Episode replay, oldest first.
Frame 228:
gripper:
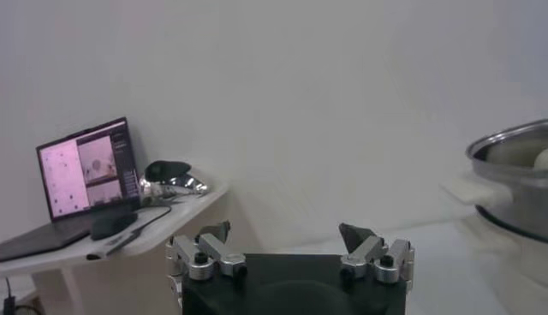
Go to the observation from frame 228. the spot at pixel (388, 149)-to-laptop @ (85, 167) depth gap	8 inches.
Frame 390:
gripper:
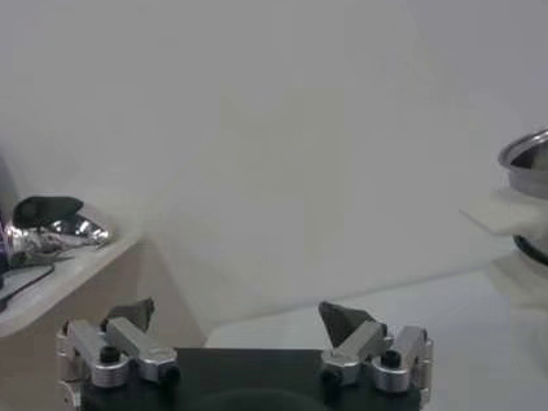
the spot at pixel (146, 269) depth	31 inches.
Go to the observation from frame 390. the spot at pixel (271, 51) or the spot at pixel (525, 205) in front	The spot at pixel (525, 205).
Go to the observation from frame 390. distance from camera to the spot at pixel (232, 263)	30 inches.
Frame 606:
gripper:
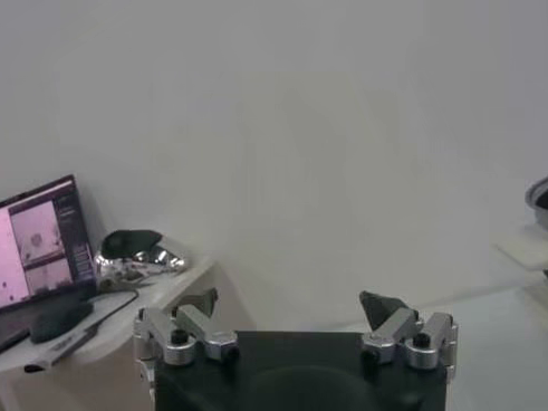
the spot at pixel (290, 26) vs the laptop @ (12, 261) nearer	The spot at pixel (290, 26).
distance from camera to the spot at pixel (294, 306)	30 inches.
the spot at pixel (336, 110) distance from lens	27 inches.
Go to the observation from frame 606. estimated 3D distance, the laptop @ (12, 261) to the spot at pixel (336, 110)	32 inches.
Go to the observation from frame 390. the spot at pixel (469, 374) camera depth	19 inches.
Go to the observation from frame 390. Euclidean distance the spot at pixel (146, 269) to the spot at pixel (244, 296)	8 inches.
